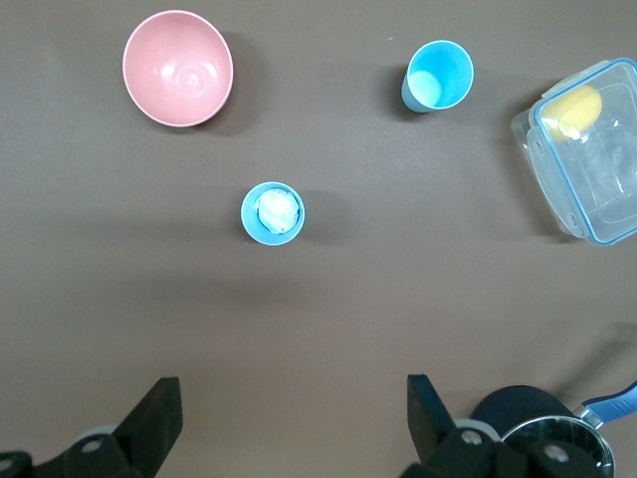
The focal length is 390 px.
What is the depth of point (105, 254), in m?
0.555
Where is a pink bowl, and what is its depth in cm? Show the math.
Location: (177, 70)
Endpoints: (122, 68), (232, 68)
Apparent span = 232 − 122 = 110 px
Physical span ≈ 13.2 cm
Depth = focal length × physical span ÷ apparent span = 390 × 13.2 ÷ 110 = 46.8 cm
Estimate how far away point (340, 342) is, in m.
0.576
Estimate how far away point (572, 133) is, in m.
0.471
